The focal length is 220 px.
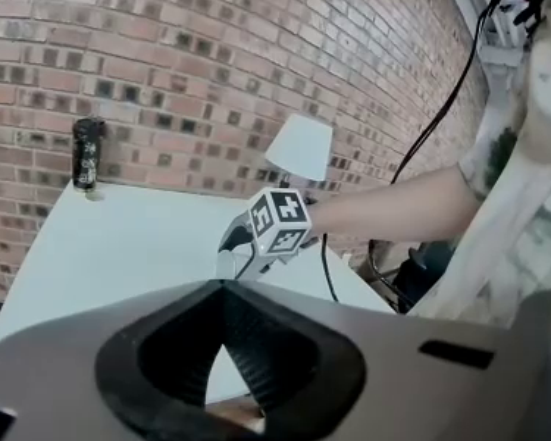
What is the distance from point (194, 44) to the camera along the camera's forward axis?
1.569 ft

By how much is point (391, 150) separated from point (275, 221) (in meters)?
1.254

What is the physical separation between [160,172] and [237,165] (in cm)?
27.7

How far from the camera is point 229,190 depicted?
0.822 metres

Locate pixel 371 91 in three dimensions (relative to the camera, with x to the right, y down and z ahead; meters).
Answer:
(0.478, -0.578, 0.937)

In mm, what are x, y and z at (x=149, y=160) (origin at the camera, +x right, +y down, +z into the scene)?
(-393, -181, 599)

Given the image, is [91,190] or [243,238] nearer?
[243,238]

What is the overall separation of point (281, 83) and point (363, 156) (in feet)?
2.121

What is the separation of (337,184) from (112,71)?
1073 mm

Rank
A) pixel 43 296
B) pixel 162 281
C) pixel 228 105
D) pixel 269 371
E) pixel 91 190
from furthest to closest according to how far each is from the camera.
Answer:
pixel 228 105 → pixel 91 190 → pixel 162 281 → pixel 43 296 → pixel 269 371

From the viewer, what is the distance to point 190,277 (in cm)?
42.6

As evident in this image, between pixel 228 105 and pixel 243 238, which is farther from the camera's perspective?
pixel 228 105

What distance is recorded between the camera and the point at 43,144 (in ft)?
1.280

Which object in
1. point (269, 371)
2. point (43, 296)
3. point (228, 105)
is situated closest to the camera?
point (269, 371)

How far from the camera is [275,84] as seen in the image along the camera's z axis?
68.2cm

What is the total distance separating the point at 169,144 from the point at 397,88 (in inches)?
46.27

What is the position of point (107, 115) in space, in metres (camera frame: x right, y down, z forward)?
(-0.465, -0.289, 0.459)

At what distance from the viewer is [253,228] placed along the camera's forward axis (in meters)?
0.349

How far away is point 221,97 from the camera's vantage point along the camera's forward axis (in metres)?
0.611

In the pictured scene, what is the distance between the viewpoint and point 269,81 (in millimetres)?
664

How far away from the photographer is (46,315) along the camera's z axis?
8.23 inches

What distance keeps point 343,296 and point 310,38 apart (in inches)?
32.85

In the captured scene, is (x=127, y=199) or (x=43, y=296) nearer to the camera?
(x=43, y=296)
